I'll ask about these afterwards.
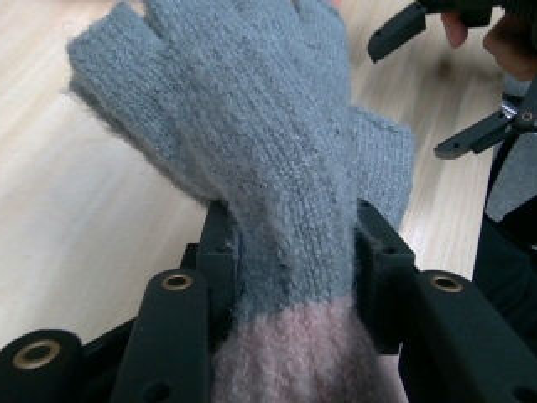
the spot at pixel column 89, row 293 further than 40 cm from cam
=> No
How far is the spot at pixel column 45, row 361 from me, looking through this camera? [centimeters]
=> 5.3 cm
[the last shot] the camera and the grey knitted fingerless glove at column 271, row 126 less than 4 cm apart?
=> No
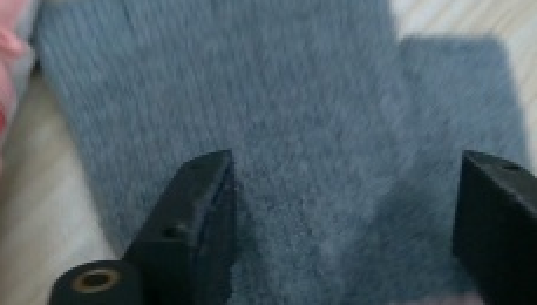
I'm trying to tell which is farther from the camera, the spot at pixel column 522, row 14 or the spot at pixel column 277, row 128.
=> The spot at pixel column 522, row 14
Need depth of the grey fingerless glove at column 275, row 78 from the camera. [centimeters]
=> 11.3 cm
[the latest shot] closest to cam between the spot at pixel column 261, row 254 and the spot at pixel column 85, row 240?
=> The spot at pixel column 261, row 254
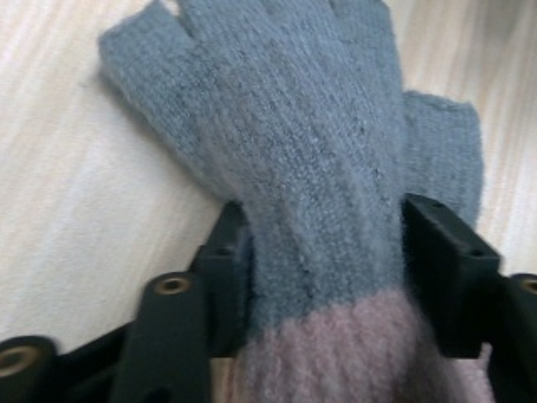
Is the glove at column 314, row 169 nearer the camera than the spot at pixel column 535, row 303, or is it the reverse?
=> The spot at pixel column 535, row 303
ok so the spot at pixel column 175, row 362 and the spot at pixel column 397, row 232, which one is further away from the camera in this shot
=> The spot at pixel column 397, row 232
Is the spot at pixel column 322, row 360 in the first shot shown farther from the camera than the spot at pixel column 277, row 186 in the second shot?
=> No
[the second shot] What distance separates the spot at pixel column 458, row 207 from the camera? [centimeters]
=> 9.5 cm
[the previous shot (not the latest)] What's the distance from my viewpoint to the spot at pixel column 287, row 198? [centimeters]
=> 10.3 cm
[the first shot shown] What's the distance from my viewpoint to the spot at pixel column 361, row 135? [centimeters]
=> 14.6 cm
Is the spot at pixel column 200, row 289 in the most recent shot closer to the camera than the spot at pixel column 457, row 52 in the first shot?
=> Yes
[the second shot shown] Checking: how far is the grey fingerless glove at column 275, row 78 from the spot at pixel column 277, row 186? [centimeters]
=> 2.5 cm
